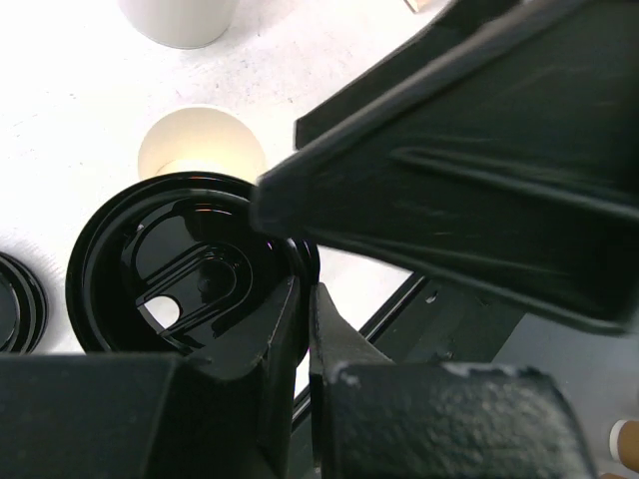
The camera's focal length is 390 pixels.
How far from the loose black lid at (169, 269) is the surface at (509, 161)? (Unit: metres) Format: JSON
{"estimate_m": 0.115}

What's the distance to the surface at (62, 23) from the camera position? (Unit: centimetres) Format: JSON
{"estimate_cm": 30.4}

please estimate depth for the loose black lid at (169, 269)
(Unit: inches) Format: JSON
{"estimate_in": 5.6}

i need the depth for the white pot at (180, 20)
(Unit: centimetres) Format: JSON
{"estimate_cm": 30.6}

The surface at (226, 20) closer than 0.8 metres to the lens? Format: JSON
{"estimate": true}

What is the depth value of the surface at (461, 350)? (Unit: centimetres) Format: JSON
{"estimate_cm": 45.4}

